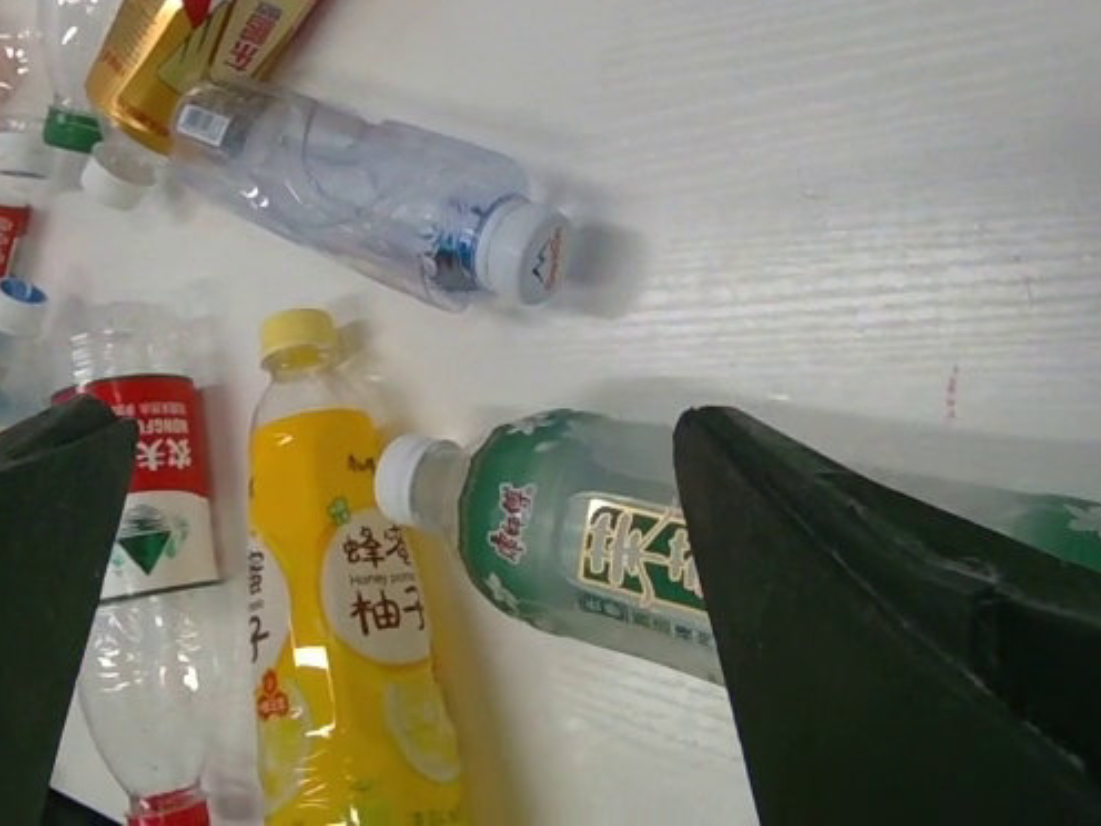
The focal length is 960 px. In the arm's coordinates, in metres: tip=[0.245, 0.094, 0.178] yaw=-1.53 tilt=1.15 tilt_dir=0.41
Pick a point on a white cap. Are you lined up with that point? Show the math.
White cap: pixel (524, 227)
Where the gripper would land, going straight down: (780, 418)
Gap right in the image: about -0.063 m
Gap up in the image: about 0.059 m
Image right, in the arm's axes = (cos(yaw), sin(yaw)) = (cos(-1.53), sin(-1.53)) = (0.041, -0.999)
Image up, in the arm's axes = (-sin(yaw), cos(yaw)) = (0.999, 0.041)
Move = gap right * image right + gap up * image up = -0.063 * (0.041, -0.999) + 0.059 * (0.999, 0.041) = (0.056, 0.065) m
Goal = tip + move = (0.245, 0.094) + (0.056, 0.065) = (0.301, 0.159) m
Distance to move = sqrt(0.056^2 + 0.065^2) = 0.086 m
Lined up (within 0.02 m)? 0.086 >= 0.02, so no
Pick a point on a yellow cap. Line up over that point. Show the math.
Yellow cap: pixel (296, 327)
Where the gripper would land, going straight down: (780, 418)
Gap right in the image: about -0.173 m
Gap up in the image: about 0.035 m
Image right, in the arm's axes = (cos(yaw), sin(yaw)) = (cos(-1.53), sin(-1.53)) = (0.041, -0.999)
Image up, in the arm's axes = (-sin(yaw), cos(yaw)) = (0.999, 0.041)
Move = gap right * image right + gap up * image up = -0.173 * (0.041, -0.999) + 0.035 * (0.999, 0.041) = (0.028, 0.174) m
Goal = tip + move = (0.245, 0.094) + (0.028, 0.174) = (0.273, 0.268) m
Distance to move = sqrt(0.028^2 + 0.174^2) = 0.176 m
Lined up before the move (within 0.02 m)? 0.176 >= 0.02, so no
